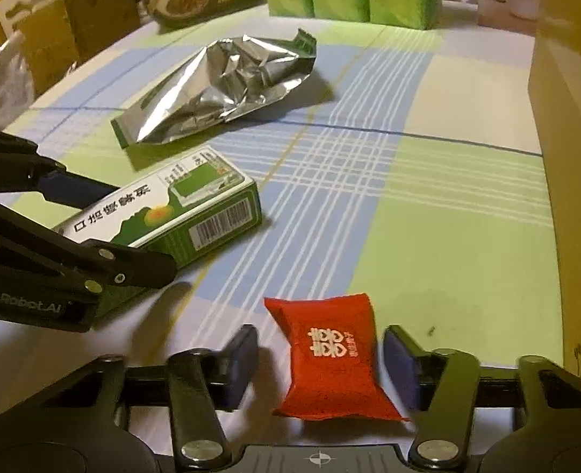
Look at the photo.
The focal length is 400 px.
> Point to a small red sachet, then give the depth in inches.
column 334, row 352, 5 inches
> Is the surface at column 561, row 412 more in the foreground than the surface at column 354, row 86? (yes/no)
Yes.
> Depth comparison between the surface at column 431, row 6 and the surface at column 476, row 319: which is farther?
surface at column 431, row 6
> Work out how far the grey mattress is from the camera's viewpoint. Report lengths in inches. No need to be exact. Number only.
No grey mattress visible.
